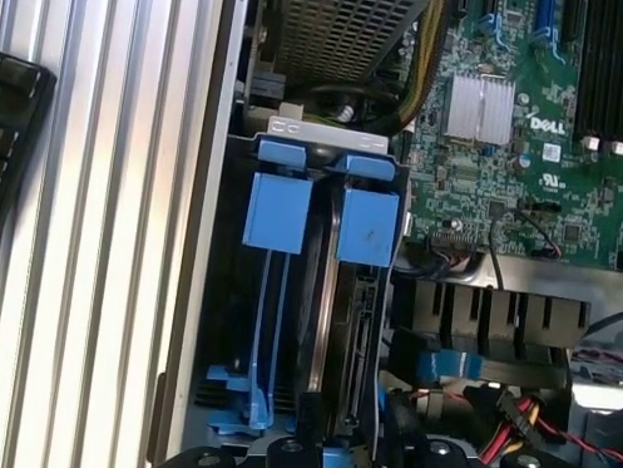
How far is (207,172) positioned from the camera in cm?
15.6

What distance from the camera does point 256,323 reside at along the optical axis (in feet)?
0.647

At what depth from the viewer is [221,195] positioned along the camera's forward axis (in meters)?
0.177

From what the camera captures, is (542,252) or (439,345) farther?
(542,252)

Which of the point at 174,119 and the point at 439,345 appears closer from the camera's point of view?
the point at 439,345

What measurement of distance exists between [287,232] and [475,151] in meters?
0.200

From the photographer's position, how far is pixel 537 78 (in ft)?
1.087

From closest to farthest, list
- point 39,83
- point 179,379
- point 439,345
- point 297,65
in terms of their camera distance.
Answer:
1. point 179,379
2. point 439,345
3. point 297,65
4. point 39,83

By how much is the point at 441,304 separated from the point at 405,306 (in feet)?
0.060

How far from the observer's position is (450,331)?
0.246 metres

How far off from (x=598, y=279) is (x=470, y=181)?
12.6 centimetres

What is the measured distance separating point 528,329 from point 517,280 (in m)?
0.100

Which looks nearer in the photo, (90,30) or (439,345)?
(439,345)

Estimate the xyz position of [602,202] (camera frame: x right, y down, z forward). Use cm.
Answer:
(20.2, -2.2, 33.8)

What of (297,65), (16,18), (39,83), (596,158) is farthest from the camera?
(596,158)

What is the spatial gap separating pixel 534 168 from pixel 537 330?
0.127m

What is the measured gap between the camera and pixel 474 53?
0.325 m

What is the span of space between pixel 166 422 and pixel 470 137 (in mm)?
251

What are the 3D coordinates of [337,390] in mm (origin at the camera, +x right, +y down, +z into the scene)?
(10, 57, 183)

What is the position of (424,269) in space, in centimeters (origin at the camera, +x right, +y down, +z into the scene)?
(7.0, 2.2, 30.8)

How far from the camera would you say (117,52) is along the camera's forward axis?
0.318 meters

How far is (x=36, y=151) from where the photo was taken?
0.310 metres

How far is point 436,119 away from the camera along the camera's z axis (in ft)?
1.056
